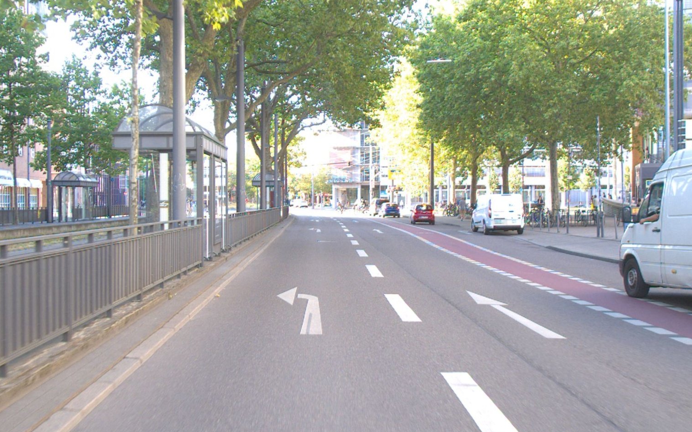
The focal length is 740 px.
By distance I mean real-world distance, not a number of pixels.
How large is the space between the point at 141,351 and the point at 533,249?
21.6 meters

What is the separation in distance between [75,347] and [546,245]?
2563 centimetres

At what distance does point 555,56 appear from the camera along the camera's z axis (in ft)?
150

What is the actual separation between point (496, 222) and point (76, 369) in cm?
3258

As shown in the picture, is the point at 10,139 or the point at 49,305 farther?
the point at 10,139

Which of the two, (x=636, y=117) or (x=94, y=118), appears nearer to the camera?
(x=636, y=117)

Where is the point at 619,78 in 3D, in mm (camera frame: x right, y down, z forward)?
(16738, -8015, 45502)

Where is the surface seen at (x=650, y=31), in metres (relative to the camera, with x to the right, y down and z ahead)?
(16.21, -9.39, 39.72)

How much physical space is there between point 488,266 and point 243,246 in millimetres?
7474

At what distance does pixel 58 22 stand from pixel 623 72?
109 ft

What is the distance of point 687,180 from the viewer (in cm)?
1178

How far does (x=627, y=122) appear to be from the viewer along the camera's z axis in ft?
135

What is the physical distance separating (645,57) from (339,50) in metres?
17.4

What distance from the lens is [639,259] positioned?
13.3m

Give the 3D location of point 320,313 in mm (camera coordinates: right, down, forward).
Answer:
(-378, 1334, 10666)

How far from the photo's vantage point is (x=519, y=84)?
142 ft

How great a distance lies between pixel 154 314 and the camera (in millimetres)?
9612

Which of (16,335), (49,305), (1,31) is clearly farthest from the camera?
(1,31)

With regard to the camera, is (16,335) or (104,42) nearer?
(16,335)

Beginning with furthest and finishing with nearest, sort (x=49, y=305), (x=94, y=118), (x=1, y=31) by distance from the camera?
(x=94, y=118)
(x=1, y=31)
(x=49, y=305)

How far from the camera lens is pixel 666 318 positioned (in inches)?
424

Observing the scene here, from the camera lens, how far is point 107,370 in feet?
21.2

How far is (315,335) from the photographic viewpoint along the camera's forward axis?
29.0 ft
